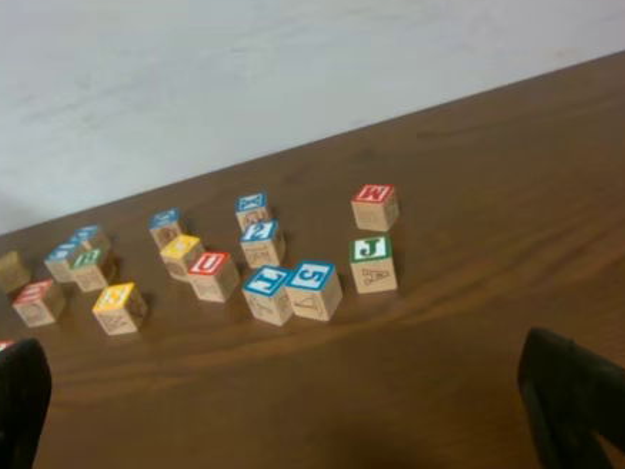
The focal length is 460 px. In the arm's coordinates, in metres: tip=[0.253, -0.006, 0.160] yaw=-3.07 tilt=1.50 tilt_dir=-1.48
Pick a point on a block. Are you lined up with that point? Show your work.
Block: at (375, 210)
Where the gripper would land, going straight down: below the picture
Gap right in the picture ≈ 0.048 m
Gap up in the picture ≈ 0.287 m
Picture right, in the arm's axes = (cos(yaw), sin(yaw)) = (cos(-3.07), sin(-3.07)) = (-0.997, -0.072)
Picture up, in the arm's axes = (-sin(yaw), cos(yaw)) = (0.072, -0.997)
Move = gap right × picture right + gap up × picture up = 0.048 × (-0.997, -0.072) + 0.287 × (0.072, -0.997) = (-0.027, -0.290) m
Target = tip + move = (0.253, -0.006) + (-0.027, -0.290) = (0.226, -0.296) m
Length of the move = √((-0.027)² + (-0.290)²) = 0.291 m
Lined up (within 0.02 m)? 0.291 ≥ 0.02, so no
